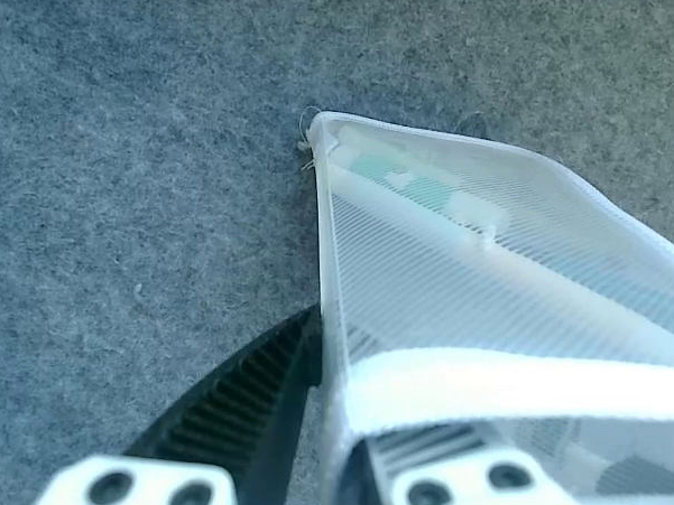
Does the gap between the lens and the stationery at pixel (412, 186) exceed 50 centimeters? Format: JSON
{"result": false}
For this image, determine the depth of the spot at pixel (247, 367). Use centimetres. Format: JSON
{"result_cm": 10.7}
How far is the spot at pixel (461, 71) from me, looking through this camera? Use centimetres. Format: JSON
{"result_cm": 29.0}
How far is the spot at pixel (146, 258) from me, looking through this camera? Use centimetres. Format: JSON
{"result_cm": 25.3}
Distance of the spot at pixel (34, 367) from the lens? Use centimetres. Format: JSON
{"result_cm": 24.2}
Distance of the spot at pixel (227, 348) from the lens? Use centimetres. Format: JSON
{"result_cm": 25.9}
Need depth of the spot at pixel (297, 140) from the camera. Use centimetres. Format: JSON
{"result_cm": 27.0}
